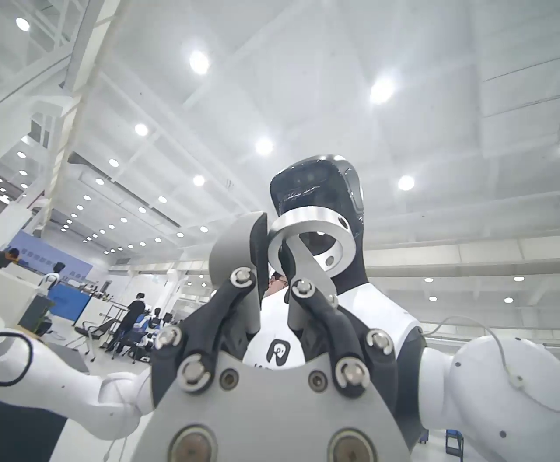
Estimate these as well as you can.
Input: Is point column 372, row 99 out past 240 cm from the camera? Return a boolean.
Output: True
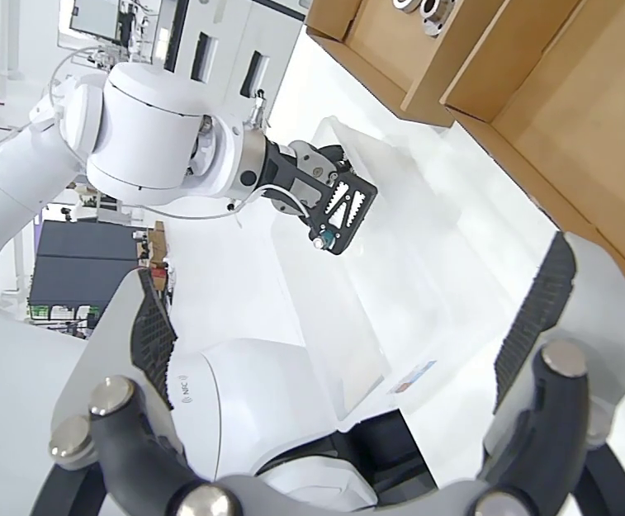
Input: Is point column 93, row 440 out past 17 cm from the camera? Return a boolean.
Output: False
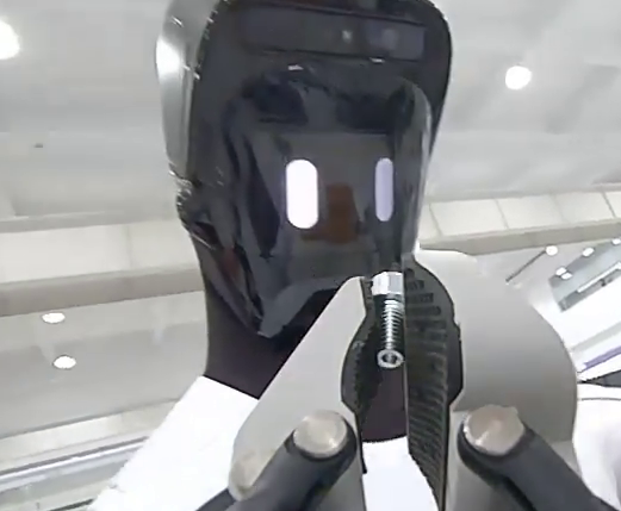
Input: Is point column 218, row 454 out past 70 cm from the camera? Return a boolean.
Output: False
